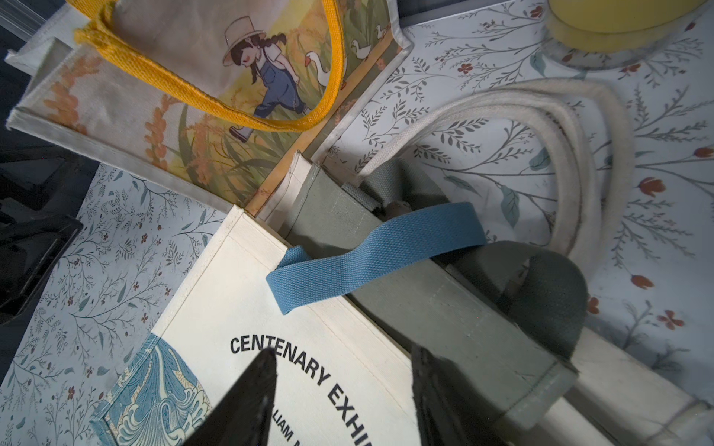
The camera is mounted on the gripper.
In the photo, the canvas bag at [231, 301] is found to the left of the gripper.
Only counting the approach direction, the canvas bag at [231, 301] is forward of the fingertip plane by 0.126 metres.
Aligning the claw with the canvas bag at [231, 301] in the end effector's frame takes 0.117 metres left and 0.092 metres down.
